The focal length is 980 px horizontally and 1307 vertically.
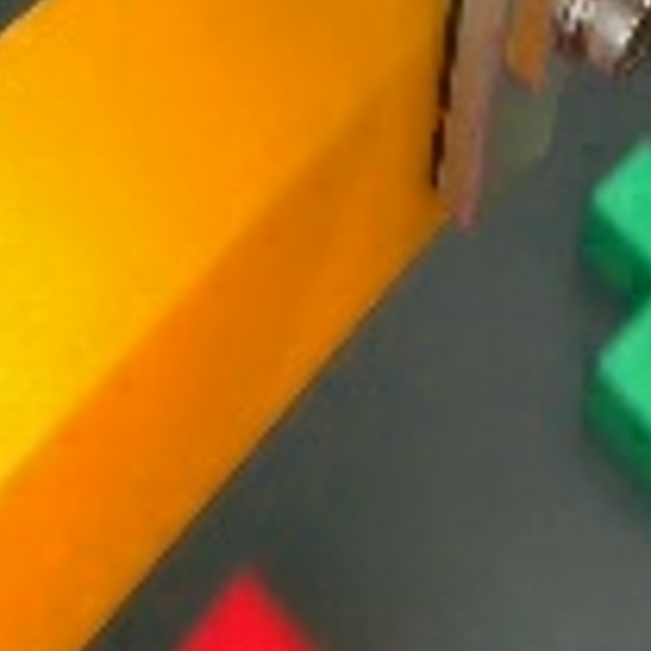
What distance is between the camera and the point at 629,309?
49.4cm

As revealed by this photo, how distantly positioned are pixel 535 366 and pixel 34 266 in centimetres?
39.1

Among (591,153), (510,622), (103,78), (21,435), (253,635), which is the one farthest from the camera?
(591,153)

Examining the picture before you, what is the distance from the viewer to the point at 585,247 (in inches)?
19.86

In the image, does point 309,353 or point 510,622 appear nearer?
point 309,353

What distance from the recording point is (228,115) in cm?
12.2

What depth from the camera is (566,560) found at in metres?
0.436

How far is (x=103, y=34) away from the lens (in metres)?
0.127

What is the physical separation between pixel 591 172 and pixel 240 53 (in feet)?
1.435

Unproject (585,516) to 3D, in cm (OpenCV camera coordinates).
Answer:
(11.6, 6.4, 44.5)

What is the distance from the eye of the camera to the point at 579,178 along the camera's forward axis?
531mm

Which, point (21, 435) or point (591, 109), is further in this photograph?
point (591, 109)

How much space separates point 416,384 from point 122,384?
370mm

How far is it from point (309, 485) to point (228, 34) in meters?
0.332

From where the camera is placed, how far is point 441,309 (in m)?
0.493

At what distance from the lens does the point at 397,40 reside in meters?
0.127

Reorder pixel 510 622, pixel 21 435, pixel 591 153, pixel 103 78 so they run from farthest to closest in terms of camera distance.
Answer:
pixel 591 153
pixel 510 622
pixel 103 78
pixel 21 435

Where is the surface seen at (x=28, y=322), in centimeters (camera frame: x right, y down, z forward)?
(-3.3, 0.0, 10.9)

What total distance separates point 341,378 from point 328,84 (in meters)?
0.352

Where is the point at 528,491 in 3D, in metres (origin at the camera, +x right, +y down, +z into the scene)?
(0.092, 0.056, 0.450)

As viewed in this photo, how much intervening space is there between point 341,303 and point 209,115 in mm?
33

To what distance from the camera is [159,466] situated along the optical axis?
0.124 meters
